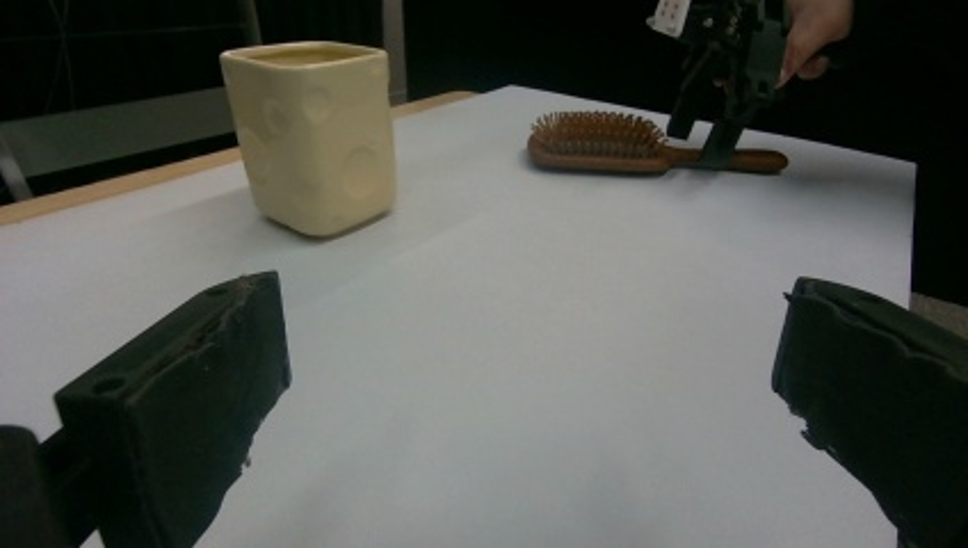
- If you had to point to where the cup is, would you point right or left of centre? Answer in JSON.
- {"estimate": "left"}
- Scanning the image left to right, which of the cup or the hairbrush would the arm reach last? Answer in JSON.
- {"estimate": "the hairbrush"}
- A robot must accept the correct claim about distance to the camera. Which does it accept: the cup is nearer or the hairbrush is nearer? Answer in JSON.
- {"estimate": "the cup is nearer"}
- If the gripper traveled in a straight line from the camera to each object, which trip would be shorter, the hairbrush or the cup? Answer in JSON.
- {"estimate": "the cup"}
